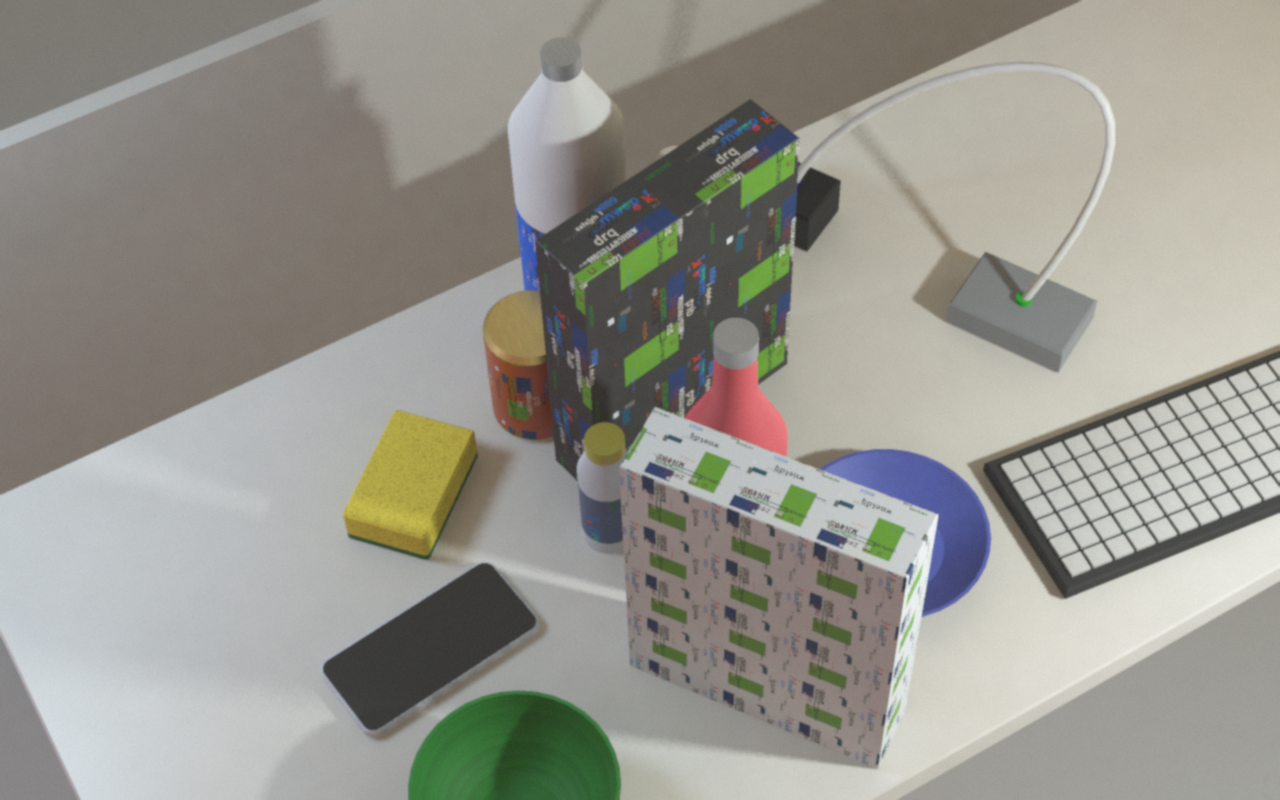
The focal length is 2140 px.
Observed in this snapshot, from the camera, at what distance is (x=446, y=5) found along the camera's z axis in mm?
1935

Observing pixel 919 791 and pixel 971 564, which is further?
pixel 919 791

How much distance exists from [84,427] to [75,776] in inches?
23.37

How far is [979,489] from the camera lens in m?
1.70

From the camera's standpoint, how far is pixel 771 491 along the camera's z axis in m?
1.38

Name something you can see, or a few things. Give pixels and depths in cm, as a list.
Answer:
- bottle (602, 488): 159.5 cm
- can (518, 366): 164.8 cm

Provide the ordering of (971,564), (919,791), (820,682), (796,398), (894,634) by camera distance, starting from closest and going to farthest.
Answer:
(894,634), (820,682), (971,564), (796,398), (919,791)

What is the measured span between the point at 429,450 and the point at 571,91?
0.31 metres

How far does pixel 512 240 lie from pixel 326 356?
0.48 metres

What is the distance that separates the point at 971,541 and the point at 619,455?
0.943ft

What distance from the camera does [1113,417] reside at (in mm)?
1716

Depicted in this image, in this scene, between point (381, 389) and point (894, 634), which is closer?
point (894, 634)

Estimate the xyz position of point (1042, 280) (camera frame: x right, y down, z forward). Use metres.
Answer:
(0.329, -0.098, 1.747)

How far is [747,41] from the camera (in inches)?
86.58

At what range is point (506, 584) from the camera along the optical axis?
64.71 inches

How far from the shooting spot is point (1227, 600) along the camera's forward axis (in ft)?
5.38

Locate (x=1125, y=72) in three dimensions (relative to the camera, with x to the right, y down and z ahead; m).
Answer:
(0.445, -0.300, 1.960)

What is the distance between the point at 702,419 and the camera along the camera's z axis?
1.47m
